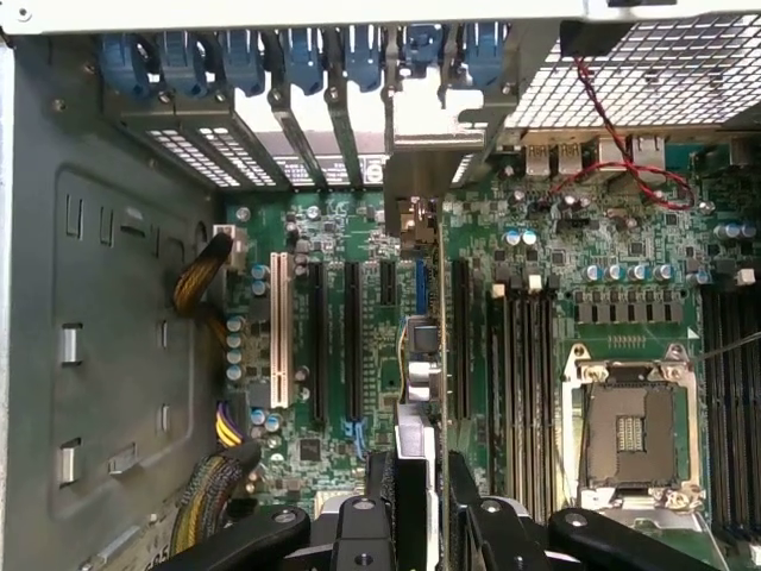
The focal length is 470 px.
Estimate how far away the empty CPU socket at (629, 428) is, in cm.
26.7
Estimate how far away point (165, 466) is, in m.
0.216
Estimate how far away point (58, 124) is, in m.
0.148
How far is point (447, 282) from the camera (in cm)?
27.1
